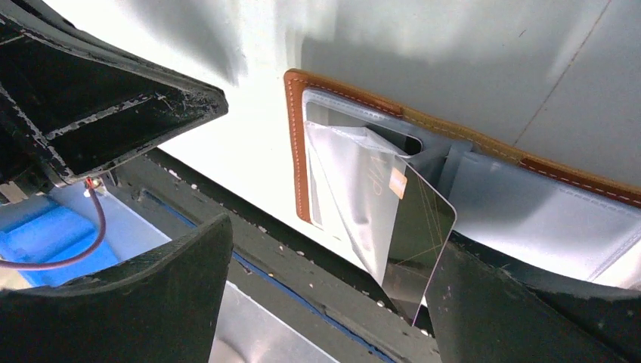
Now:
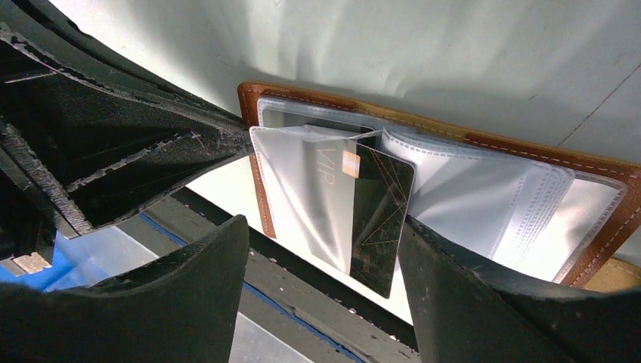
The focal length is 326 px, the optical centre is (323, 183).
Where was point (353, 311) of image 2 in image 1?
[381, 303]
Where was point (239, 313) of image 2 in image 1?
[274, 316]
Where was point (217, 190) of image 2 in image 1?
[246, 184]
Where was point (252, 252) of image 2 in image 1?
[280, 246]
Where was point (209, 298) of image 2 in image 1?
on the gripper
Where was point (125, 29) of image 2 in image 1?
[164, 39]
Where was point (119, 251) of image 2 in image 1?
hidden
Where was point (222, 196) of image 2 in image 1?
[251, 189]
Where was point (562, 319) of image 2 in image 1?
on the gripper
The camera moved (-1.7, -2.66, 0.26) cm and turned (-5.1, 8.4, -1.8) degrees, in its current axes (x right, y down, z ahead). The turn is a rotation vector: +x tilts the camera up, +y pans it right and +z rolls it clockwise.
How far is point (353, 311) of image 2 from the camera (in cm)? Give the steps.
In image 1: (381, 303)
Lens distortion: small
With the camera's turn undone = (381, 303) rotated by (5.1, -8.4, 1.8) degrees = (328, 270)
Shift in y = 270 - 311 = -41 px
Pixels from centre = 270 - 183 = 87 px
Depth = (focal length · move down - pixels from centre · move ahead) / shift = (326 · (-2.66) - 87 · 0.26) / (-41) = (-867.16 - 22.62) / (-41) = -889.78 / (-41) = 21.7 cm
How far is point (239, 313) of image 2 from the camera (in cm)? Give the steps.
In image 1: (274, 316)
Lens distortion: small
With the camera's turn undone = (274, 316) rotated by (5.1, -8.4, 1.8) degrees = (222, 285)
Shift in y = 285 - 313 = -28 px
Pixels from centre = 285 - 183 = 102 px
Depth = (focal length · move down - pixels from centre · move ahead) / shift = (326 · (-2.66) - 102 · 0.26) / (-28) = (-867.16 - 26.52) / (-28) = -893.68 / (-28) = 31.9 cm
